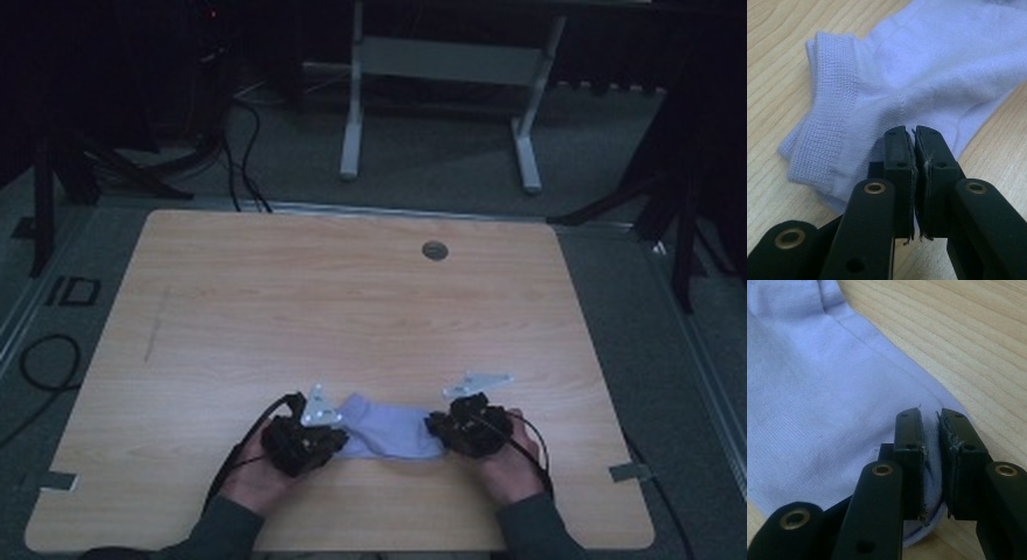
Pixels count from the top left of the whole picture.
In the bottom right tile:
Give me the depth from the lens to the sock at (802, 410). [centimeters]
10.2 centimeters from the camera.
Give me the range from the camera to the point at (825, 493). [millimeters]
91 millimeters or so.
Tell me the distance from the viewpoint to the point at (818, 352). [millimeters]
122 millimeters, roughly.
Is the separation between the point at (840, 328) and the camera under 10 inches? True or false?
true
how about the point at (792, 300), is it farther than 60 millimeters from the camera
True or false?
true
